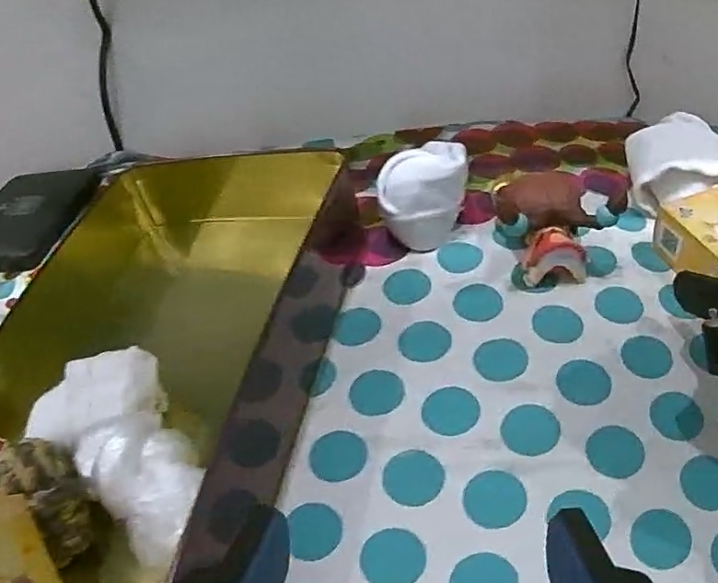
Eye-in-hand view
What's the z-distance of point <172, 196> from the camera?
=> About 33.8 cm.
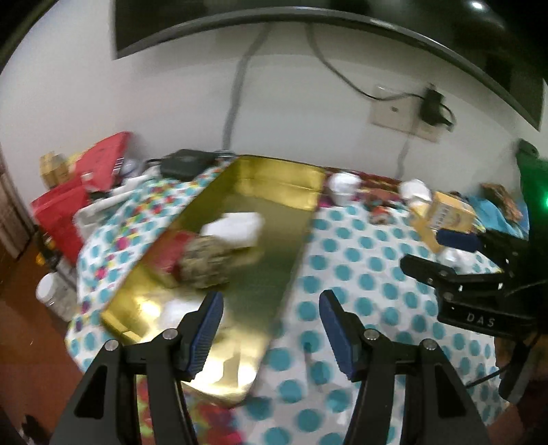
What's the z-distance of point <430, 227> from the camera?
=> About 25.2 cm.
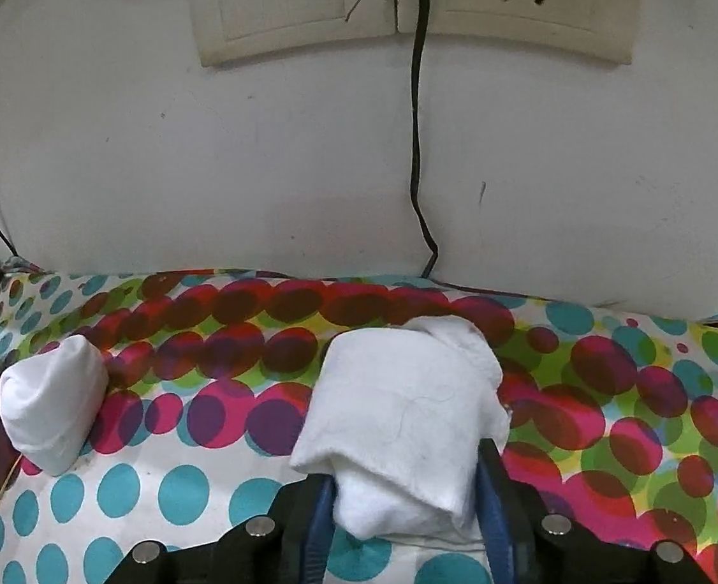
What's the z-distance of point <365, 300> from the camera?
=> About 18.8 cm.
